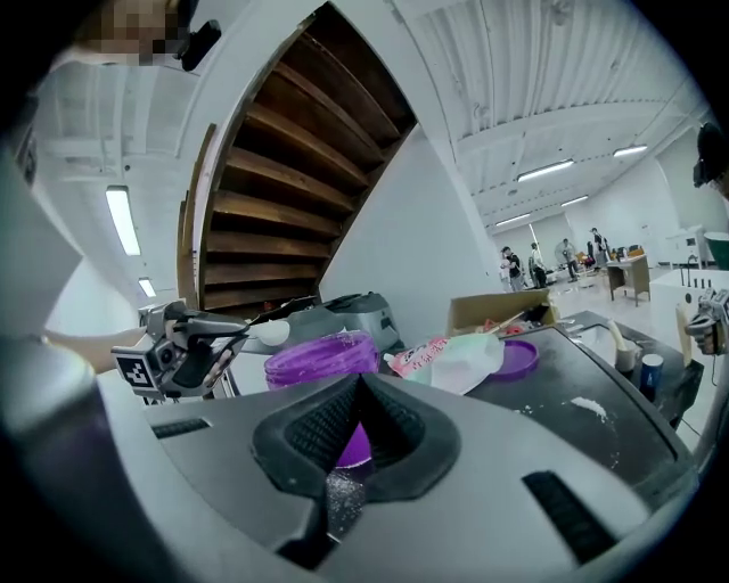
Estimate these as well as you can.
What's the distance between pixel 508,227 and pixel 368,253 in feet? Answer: About 16.1 ft, straight-line.
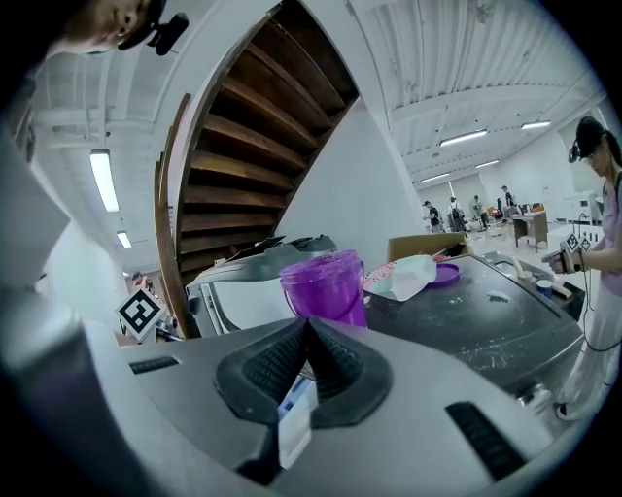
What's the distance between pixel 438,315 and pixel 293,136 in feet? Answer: About 5.4 ft, straight-line.
